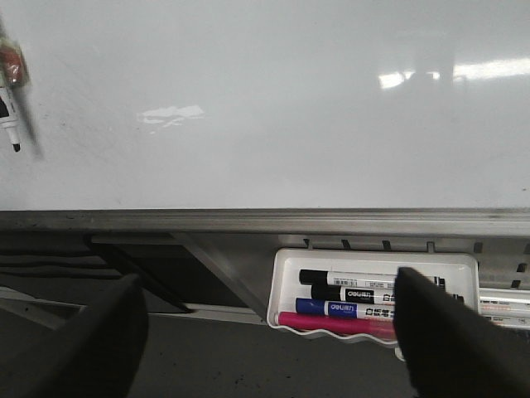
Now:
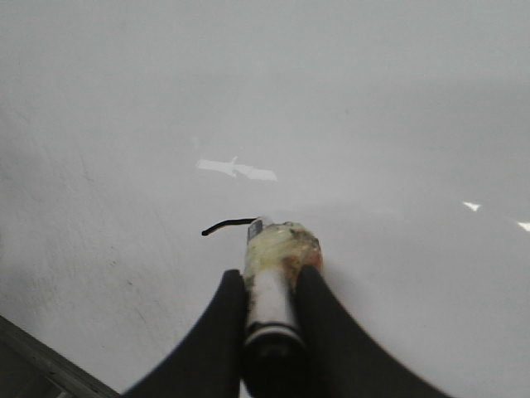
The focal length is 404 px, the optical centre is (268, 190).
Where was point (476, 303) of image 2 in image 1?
[266, 14]
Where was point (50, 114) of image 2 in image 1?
out of view
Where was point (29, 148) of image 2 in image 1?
out of view
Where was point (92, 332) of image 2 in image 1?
[53, 175]
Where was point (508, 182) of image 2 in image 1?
out of view
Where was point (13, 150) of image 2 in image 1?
out of view
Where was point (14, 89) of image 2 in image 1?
out of view
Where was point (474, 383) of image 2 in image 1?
[281, 65]
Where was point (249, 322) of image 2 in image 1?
on the gripper
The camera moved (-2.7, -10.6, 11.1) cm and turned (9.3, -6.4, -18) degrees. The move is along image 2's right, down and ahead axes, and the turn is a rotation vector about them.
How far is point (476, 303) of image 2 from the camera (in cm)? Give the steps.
In image 1: (266, 14)
Lens distortion: small
Corrected for the turn = (266, 14) rotated by (-9.3, 6.4, 18) degrees = (352, 99)
Shift in y = 99 - 303 = -204 px
Pixels from centre = 99 - 190 = -91 px
Depth = (focal length × move down - pixels from centre × move ahead) / shift = (404 × (-10.6) - (-91) × 11.1) / (-204) = (-4282.4 - (-1010.1)) / (-204) = -3272.3 / (-204) = 16.0 cm
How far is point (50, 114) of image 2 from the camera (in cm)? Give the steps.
In image 1: out of view, so can't triangulate
Depth by eye ≈ 30.8 cm
